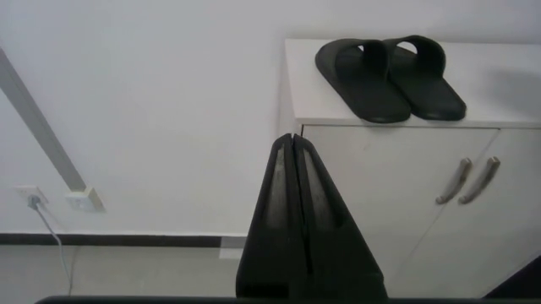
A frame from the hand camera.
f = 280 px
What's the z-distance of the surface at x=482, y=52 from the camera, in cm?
The camera is 44.7 centimeters from the surface at x=482, y=52.

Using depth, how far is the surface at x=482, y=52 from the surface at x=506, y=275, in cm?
About 44.4 centimeters apart.

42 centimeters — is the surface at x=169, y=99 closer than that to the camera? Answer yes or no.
no

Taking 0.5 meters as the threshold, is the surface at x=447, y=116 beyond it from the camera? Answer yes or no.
no

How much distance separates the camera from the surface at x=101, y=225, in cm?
Somewhere near 81.2 centimeters.

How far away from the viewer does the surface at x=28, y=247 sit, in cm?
Depth: 85.4 centimeters.

